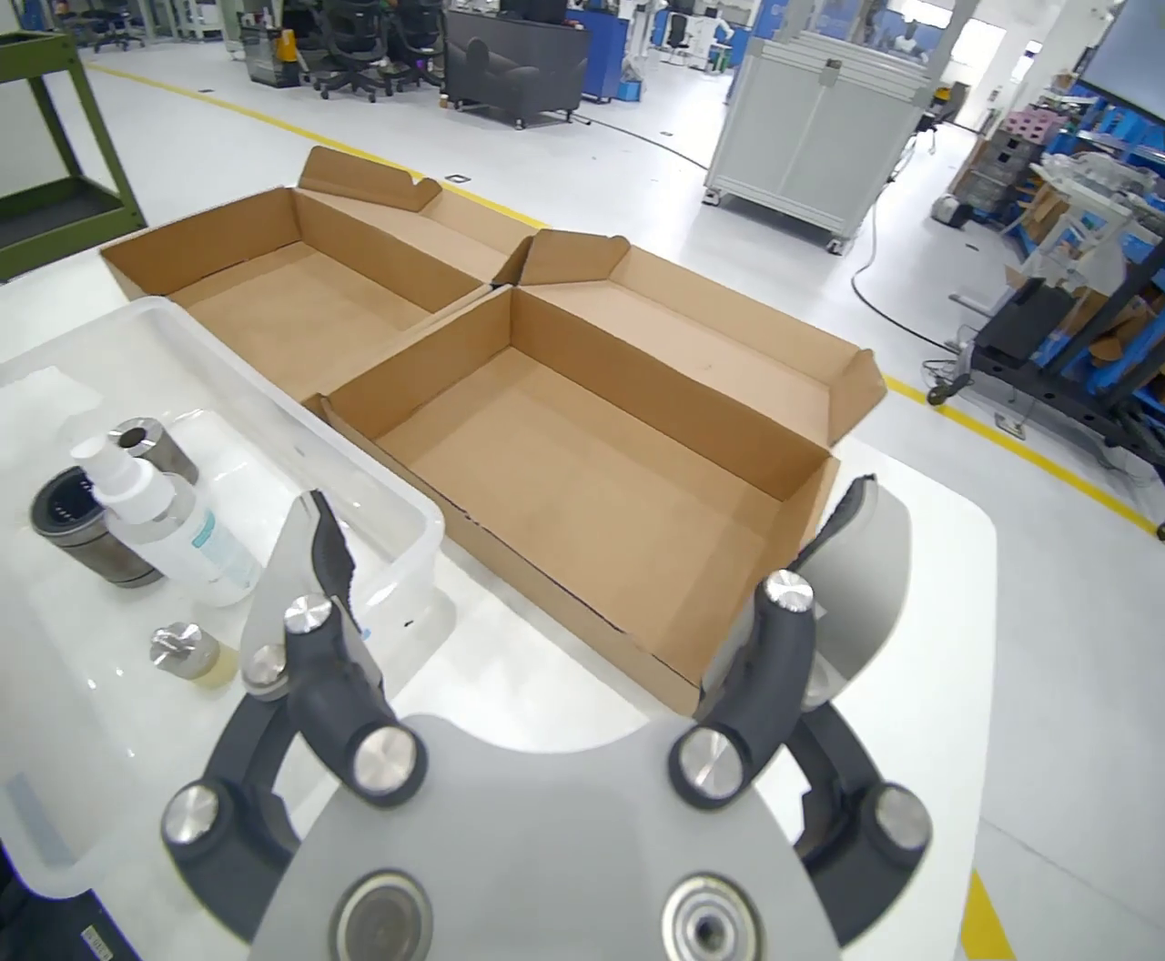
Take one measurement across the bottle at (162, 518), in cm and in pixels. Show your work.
Physical size ~ 4.2 cm
Endpoints: (137, 553), (189, 484)
Apparent size = sqrt((189 - 137)**2 + (553 - 484)**2) = 86 px
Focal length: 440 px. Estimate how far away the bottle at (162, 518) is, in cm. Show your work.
Distance from the camera = focal length * physical size / apparent size = 440 * 4.2 / 86 = 21.5 cm
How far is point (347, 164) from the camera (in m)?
0.53
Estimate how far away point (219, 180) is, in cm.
193.8
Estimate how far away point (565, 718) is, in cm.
25.6
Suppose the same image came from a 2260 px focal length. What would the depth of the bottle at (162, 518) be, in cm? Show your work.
Distance from the camera = focal length * physical size / apparent size = 2260 * 4.2 / 86 = 110.4 cm
